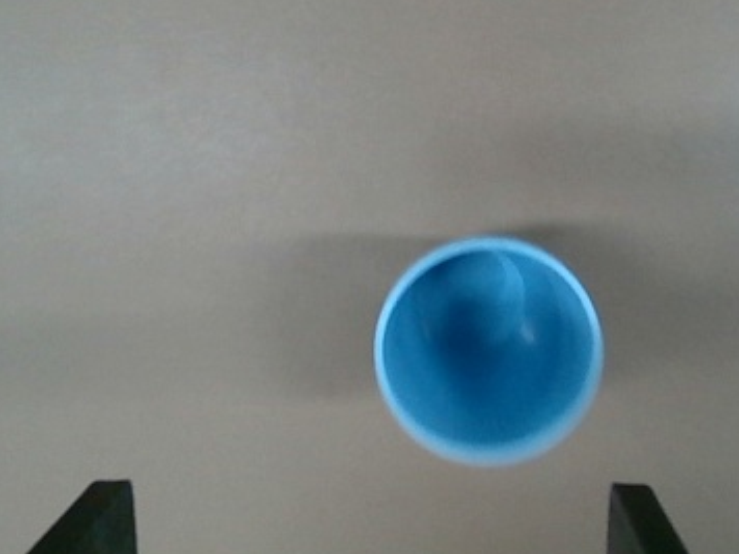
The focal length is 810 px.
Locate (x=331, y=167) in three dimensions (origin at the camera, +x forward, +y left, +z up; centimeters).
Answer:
(38.8, 1.8, 5.3)

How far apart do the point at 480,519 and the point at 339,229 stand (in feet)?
0.538

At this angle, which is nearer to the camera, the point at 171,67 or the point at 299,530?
the point at 171,67

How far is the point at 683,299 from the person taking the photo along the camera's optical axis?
1.272ft

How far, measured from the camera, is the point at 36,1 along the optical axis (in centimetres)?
38.3

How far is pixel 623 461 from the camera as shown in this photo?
0.403 metres

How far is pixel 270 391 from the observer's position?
1.339ft

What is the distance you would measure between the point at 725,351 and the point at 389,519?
7.42 inches

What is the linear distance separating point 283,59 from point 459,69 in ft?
0.276

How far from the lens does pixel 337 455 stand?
0.412 meters

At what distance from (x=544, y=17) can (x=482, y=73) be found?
39 millimetres

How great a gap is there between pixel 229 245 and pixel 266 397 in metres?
0.078

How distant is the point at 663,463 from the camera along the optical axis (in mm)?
402

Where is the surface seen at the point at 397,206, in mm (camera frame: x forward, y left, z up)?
(389, -14, 34)

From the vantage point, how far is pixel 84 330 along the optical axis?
16.09 inches

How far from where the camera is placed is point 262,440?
16.25 inches

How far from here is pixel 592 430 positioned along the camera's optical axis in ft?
1.318

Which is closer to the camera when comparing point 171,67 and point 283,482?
point 171,67

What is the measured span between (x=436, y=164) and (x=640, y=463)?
0.182m

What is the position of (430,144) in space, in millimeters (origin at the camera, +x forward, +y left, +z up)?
(383, -30, 64)

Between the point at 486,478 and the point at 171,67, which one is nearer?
the point at 171,67
